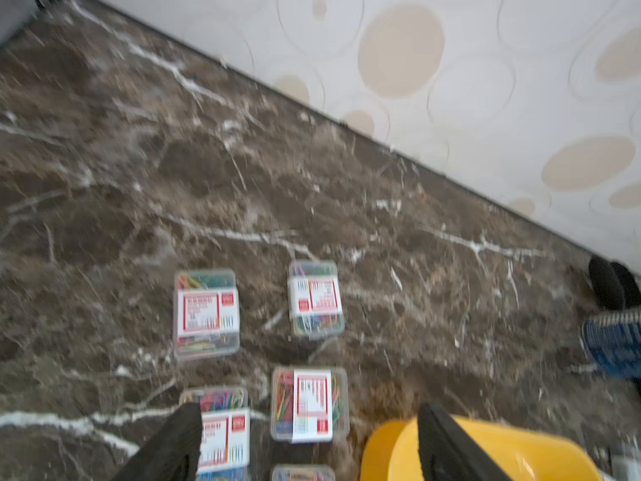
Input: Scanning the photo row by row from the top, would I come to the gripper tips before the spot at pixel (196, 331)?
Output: no
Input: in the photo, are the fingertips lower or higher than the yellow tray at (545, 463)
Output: higher
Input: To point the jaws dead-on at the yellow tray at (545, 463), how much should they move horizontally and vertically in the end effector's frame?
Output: right by 255 mm, then down by 235 mm
